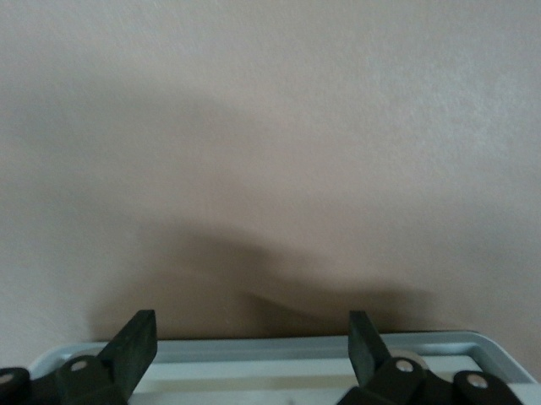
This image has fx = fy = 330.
Quick one: depth of the spot at (x=512, y=143)? A rough figure will do.
Answer:
Approx. 176 millimeters
closer to camera: the spot at (x=457, y=26) or the spot at (x=19, y=376)?
Answer:
The spot at (x=19, y=376)
At what distance from the camera does the spot at (x=114, y=75) appear? A rough figure will do.
Answer:
Approx. 170 millimeters
